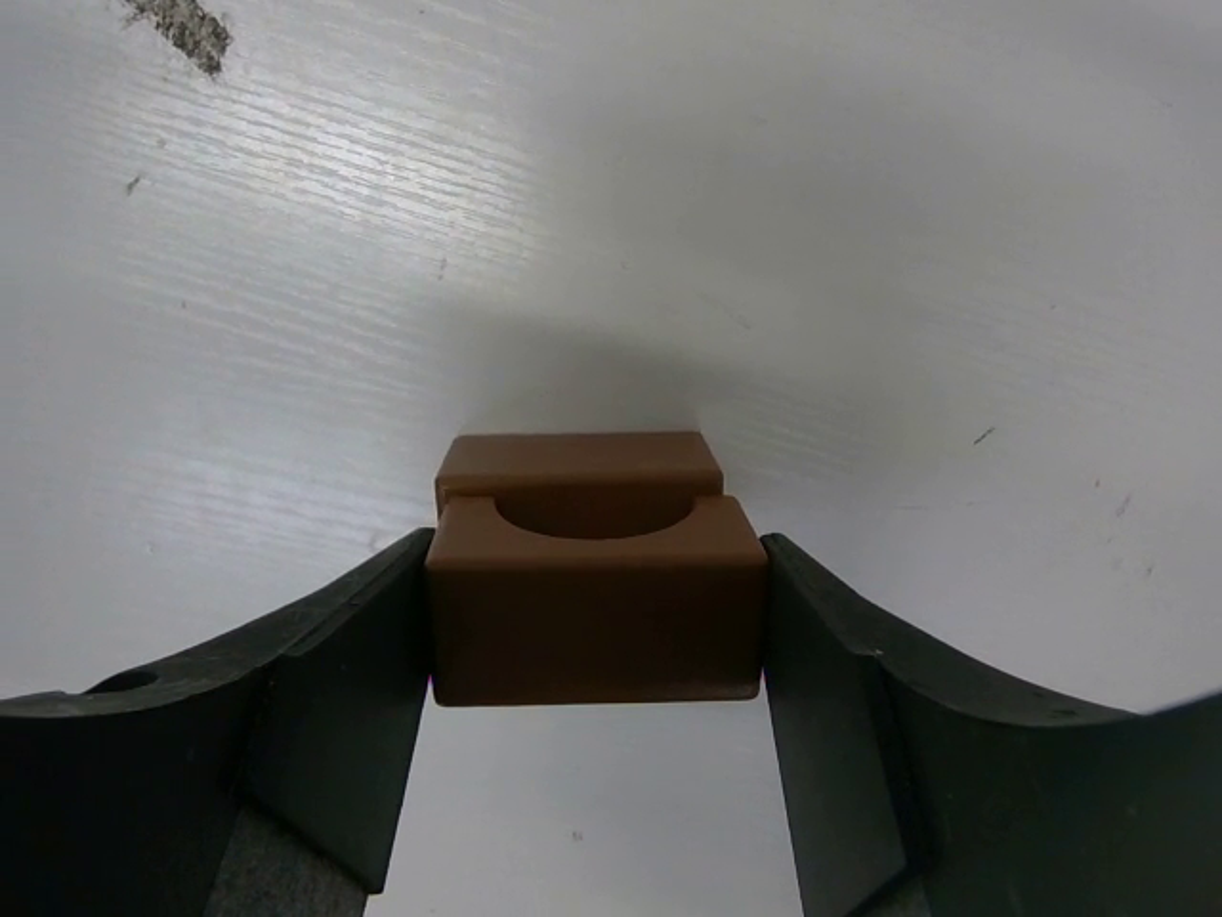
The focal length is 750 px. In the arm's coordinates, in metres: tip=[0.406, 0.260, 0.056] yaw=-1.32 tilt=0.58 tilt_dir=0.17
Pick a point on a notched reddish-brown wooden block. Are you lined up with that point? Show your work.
Notched reddish-brown wooden block: at (600, 577)
Going straight down, the gripper lands at: (598, 549)
Error right in the image ≈ 0.000 m
Error up in the image ≈ 0.004 m
Image right, in the arm's axes = (cos(yaw), sin(yaw)) = (cos(-1.32), sin(-1.32)) = (0.248, -0.969)
Image up, in the arm's axes = (-sin(yaw), cos(yaw)) = (0.969, 0.248)
Move = error right * image right + error up * image up = 0.000 * (0.248, -0.969) + 0.004 * (0.969, 0.248) = (0.004, 0.001) m
New position = tip + move = (0.406, 0.260) + (0.004, 0.001) = (0.410, 0.261) m
Length of the move = sqrt(0.004^2 + 0.001^2) = 0.004 m
Lined up (within 0.02 m)? 0.004 < 0.02, so yes
